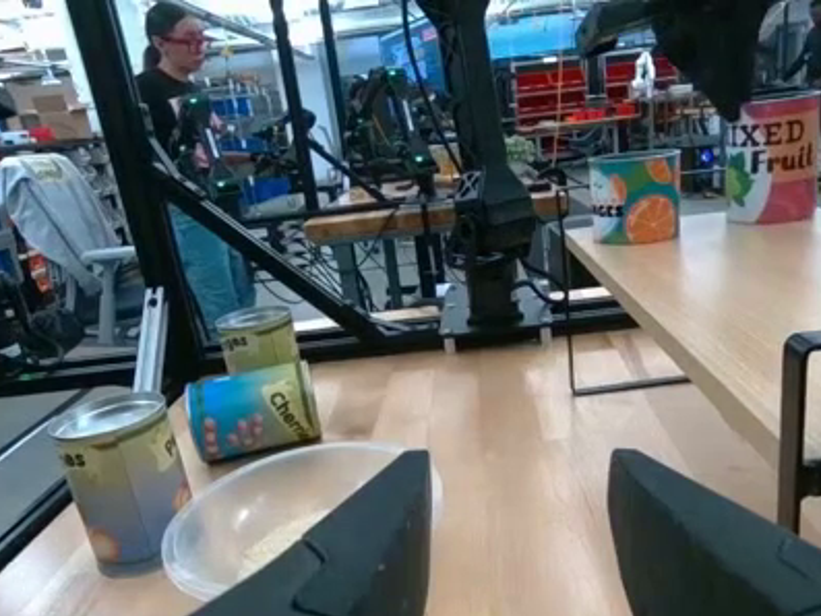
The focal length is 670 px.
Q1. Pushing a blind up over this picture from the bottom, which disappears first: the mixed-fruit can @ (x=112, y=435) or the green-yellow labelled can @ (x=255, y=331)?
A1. the mixed-fruit can

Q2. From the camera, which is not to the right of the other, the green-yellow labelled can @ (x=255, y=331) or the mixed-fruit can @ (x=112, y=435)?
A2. the mixed-fruit can

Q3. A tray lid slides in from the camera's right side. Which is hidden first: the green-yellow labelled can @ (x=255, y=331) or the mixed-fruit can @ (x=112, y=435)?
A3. the green-yellow labelled can

